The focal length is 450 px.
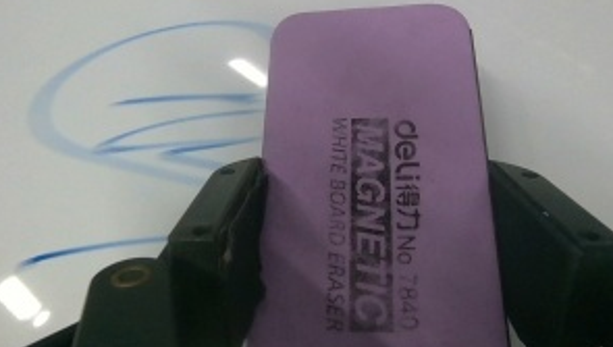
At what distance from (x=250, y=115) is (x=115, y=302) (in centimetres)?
8.7

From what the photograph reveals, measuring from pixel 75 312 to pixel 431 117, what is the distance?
10.5 cm

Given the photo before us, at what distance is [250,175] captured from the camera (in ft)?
0.281

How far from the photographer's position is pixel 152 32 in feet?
0.510

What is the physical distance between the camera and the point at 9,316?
124 millimetres

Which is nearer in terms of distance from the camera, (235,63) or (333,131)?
(333,131)

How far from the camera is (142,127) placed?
142 mm

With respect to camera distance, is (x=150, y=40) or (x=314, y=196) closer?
(x=314, y=196)

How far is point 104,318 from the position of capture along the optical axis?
5.7 cm

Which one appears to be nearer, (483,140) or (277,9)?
(483,140)

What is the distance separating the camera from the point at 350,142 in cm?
8.9

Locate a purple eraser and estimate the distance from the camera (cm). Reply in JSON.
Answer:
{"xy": [377, 204], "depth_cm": 8.3}

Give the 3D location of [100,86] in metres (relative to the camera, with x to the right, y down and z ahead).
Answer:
(-0.066, -0.028, 0.149)

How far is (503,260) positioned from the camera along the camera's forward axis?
0.258 feet

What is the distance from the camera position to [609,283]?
0.062 meters

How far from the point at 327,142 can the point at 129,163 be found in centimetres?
7.5

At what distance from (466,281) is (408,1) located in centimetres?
10.7

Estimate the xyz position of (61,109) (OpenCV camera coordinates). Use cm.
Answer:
(-7.8, -2.1, 14.7)
